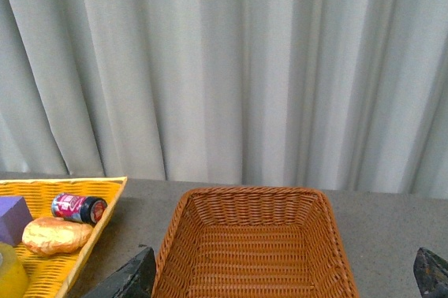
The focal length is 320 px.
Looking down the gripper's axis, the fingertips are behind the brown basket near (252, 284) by 22.9 cm.
